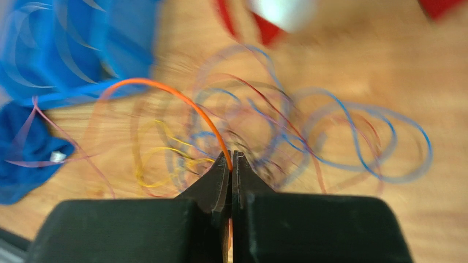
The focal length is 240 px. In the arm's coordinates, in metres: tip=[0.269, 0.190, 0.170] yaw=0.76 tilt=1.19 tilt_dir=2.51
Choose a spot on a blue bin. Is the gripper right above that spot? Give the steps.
Blue bin: pixel (78, 53)
Going straight down, the gripper lands at: (286, 175)
Error right in the picture ≈ -0.350 m
Error up in the picture ≈ 0.230 m
Picture right, in the arm's axes = (cos(yaw), sin(yaw)) = (cos(0.76), sin(0.76)) = (0.725, 0.689)
Picture up, in the arm's axes = (-sin(yaw), cos(yaw)) = (-0.689, 0.725)
Move = error right × picture right + error up × picture up = -0.350 × (0.725, 0.689) + 0.230 × (-0.689, 0.725) = (-0.412, -0.074) m
Target = tip + move = (0.269, 0.190) + (-0.412, -0.074) = (-0.143, 0.116) m
Length of the move = √((-0.412)² + (-0.074)²) = 0.419 m
Lined up (within 0.02 m)? 0.419 ≥ 0.02, so no
